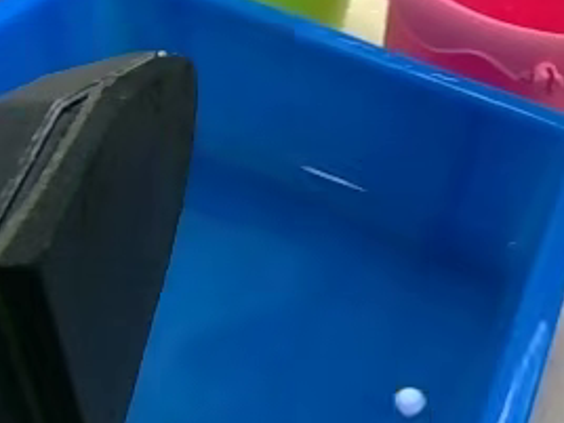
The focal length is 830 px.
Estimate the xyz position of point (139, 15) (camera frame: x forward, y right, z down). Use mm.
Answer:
(308, -51, -71)

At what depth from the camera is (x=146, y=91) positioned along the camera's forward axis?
0.082 m

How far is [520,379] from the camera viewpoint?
192mm

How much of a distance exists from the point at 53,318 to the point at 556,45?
9.65 inches

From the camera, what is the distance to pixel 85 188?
68 mm

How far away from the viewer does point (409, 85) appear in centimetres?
27.3

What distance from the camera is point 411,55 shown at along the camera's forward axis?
1.003 feet

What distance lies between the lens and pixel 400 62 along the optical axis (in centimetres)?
27.5

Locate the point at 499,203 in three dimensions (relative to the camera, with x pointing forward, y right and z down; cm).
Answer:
(27.7, 7.3, -0.3)

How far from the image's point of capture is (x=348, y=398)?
0.861ft

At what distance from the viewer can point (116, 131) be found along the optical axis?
0.074 m

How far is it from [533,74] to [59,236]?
23.9 centimetres

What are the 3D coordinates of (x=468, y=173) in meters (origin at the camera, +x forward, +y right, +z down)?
(0.277, 0.062, -0.013)

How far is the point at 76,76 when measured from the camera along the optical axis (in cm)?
8.2
